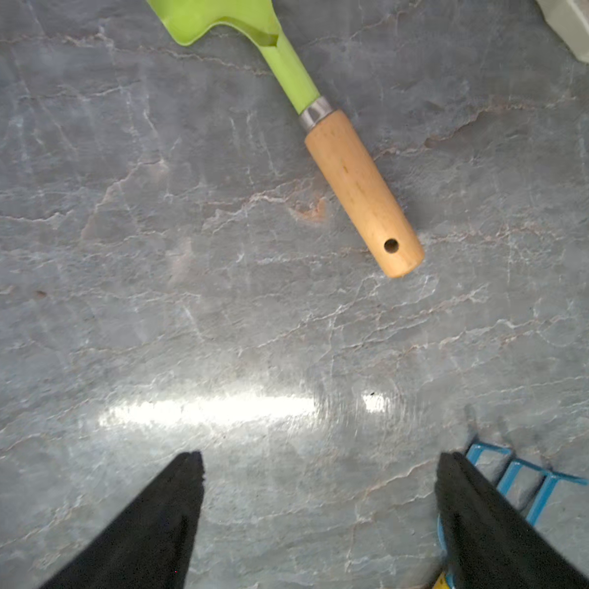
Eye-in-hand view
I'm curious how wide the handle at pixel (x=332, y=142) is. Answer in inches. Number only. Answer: 0.9
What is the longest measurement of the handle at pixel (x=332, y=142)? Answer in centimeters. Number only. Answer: 7.9
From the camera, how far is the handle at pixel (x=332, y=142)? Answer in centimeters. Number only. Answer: 15.1
